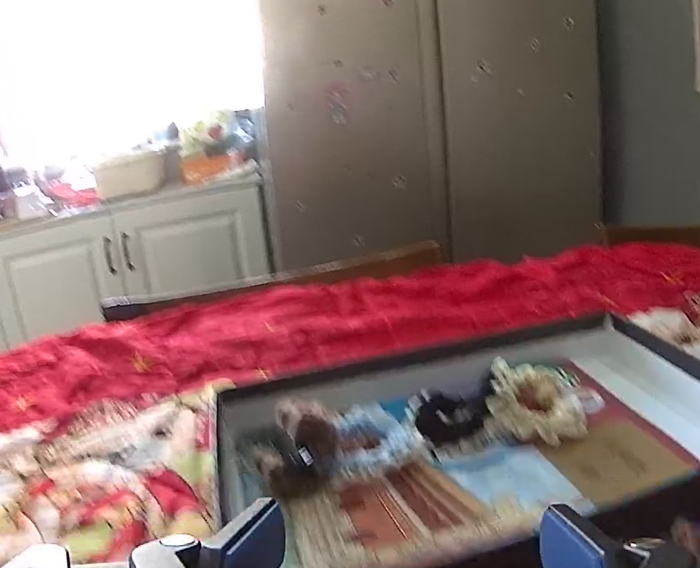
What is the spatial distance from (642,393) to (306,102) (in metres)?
1.201

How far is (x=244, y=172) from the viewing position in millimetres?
1867

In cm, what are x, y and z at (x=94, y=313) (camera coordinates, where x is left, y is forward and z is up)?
(80.9, 181.2, -7.4)

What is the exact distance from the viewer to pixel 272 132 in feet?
4.723

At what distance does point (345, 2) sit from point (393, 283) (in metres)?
0.986

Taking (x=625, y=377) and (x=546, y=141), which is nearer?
(x=625, y=377)

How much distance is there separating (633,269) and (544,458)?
1.396 ft

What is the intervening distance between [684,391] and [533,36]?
1359 millimetres

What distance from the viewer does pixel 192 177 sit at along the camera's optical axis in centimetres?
192.6

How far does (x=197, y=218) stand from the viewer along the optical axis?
1.816 m

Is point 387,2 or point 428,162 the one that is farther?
point 428,162

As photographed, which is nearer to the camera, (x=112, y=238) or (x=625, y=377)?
(x=625, y=377)

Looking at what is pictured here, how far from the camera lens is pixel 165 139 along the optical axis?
205.5 cm

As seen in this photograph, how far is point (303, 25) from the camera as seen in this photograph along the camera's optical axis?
138.1 centimetres

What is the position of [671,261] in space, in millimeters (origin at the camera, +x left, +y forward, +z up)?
(-399, 690, 38)

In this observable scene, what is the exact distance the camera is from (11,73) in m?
1.983

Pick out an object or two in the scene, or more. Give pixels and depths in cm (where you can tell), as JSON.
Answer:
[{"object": "brown hair tie", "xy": [303, 434]}, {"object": "light blue scrunchie", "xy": [377, 455], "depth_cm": 33.8}, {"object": "shallow black-rimmed tray", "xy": [697, 368], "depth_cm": 36.9}, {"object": "red bear-print tablecloth", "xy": [114, 368], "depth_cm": 56.0}]

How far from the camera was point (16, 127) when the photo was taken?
2034mm
